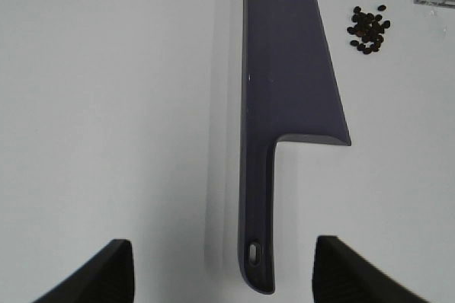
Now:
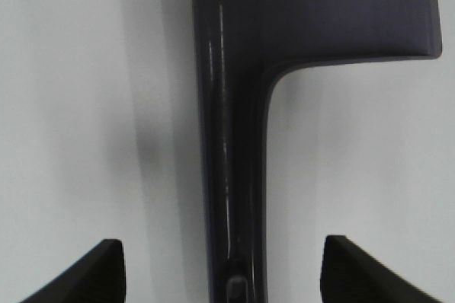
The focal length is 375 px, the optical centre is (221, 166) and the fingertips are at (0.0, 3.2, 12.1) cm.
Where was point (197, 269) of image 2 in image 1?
[230, 243]
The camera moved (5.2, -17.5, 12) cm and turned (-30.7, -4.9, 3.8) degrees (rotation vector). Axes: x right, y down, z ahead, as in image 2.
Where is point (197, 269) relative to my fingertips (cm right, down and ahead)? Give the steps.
In image 1: (230, 243)
Lens distortion: small
Without the rotation = (230, 243) rotated by (30.7, 4.9, -3.8) degrees = (262, 34)
Shift in y = 34 - 269 = -235 px
Pixels from centre = 34 - 166 = -132 px
Depth = (focal length * move down - pixels from centre * move ahead) / shift = (375 * (-17.5) - (-132) * 12) / (-235) = (-6562.5 - (-1584)) / (-235) = -4978.5 / (-235) = 21.2 cm
Right of the camera = (x - centre x) * depth / focal length = (197 - 221) * 21.2 / 375 = -1.4 cm
Down from the camera = (y - centre y) * depth / focal length = (269 - 166) * 21.2 / 375 = 5.8 cm
From the fingertips = (right, down, depth) - fingertips = (-1.4, 5.8, 21.2) - (0.0, 3.2, 12.1) = (-1.4, 2.6, 9.1) cm
Would closing now pinch that exact spot? no
